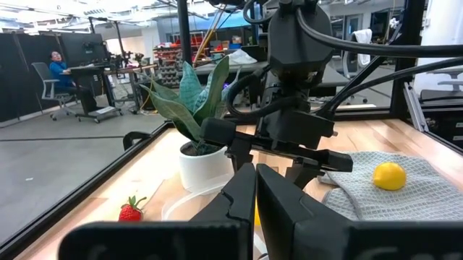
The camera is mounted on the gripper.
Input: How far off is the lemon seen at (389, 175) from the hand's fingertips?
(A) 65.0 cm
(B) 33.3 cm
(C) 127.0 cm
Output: B
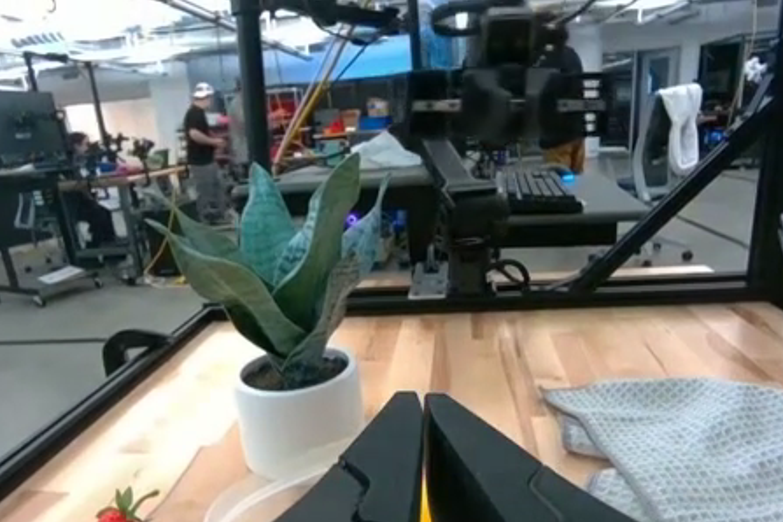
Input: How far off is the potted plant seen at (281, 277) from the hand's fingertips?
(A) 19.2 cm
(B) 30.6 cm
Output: B
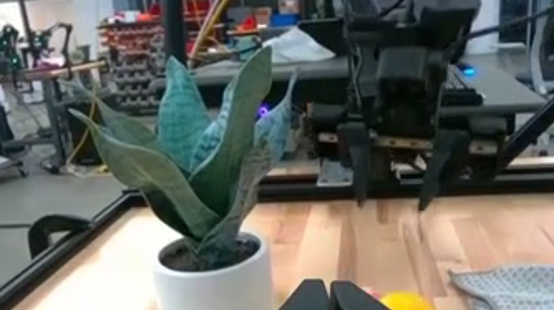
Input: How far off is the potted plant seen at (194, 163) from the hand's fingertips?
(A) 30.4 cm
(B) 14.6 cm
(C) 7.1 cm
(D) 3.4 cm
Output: A
